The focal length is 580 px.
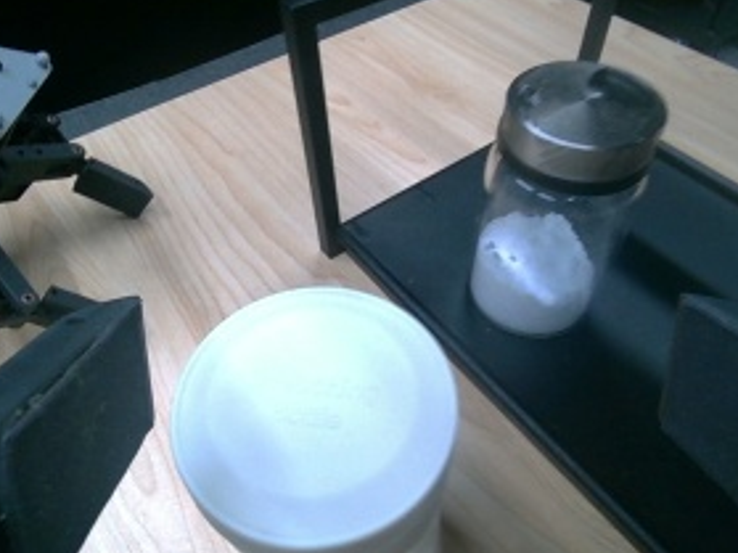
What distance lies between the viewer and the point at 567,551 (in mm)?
217

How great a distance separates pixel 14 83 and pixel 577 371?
0.27 m

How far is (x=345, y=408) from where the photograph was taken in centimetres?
10.8

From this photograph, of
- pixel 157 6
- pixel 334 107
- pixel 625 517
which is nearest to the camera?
pixel 625 517

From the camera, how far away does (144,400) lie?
0.10 metres

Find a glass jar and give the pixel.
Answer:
[562, 199]

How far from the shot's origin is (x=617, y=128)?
0.621 feet

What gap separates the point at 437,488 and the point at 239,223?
25.7 cm

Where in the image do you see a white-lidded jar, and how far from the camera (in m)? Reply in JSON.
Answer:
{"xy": [318, 424], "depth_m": 0.106}

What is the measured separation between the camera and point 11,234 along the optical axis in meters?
0.33

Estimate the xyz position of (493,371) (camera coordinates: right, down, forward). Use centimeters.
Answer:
(5.4, 4.1, 25.1)

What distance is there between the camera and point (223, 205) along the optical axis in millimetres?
345

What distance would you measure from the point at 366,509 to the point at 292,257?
22.8cm

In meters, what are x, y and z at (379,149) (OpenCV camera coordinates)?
(0.006, -0.083, 0.375)

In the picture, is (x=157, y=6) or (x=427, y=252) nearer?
(x=427, y=252)

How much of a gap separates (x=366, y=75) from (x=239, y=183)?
0.475ft

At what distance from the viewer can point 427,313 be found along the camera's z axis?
27.1cm

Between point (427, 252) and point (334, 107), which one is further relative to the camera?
point (334, 107)

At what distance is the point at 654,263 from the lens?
0.29 meters
